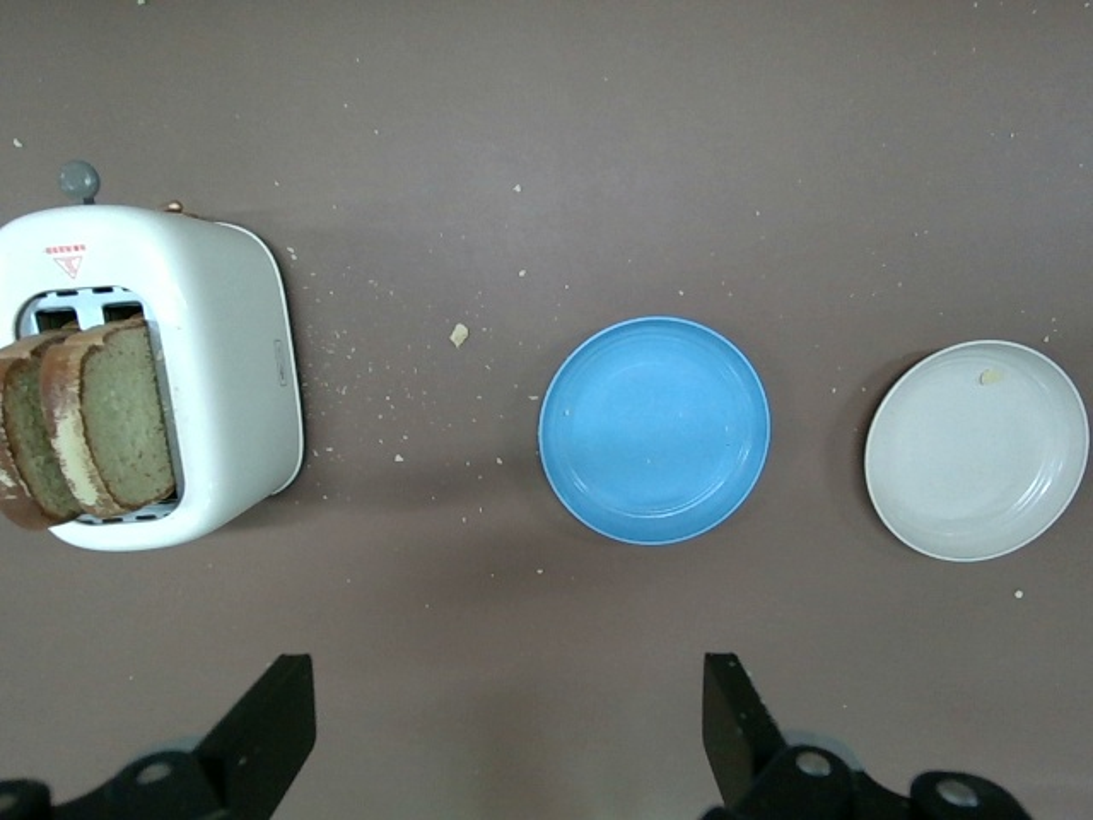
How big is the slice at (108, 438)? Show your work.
Physical size ≈ 10.3 cm
Opposite edges: (88, 331), (122, 512)
Apparent size = √((122 − 88)² + (512 − 331)²) = 184 px
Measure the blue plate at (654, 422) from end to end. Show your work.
Physical size ≈ 19.8 cm
Opposite edges: (540, 431), (769, 431)
Apparent size = 769 − 540 = 229 px
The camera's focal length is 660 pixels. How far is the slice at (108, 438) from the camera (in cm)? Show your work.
Distance = focal length × physical size / apparent size = 660 × 10.3 / 184 = 36.9 cm
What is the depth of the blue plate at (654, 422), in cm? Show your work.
Distance = focal length × physical size / apparent size = 660 × 19.8 / 229 = 57.1 cm
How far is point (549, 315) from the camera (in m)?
0.57
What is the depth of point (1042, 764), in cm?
64.9
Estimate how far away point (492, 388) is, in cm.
57.9
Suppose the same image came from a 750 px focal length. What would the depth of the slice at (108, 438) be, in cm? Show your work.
Distance = focal length × physical size / apparent size = 750 × 10.3 / 184 = 42.0 cm
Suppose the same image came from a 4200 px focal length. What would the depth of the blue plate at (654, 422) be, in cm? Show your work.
Distance = focal length × physical size / apparent size = 4200 × 19.8 / 229 = 363.1 cm
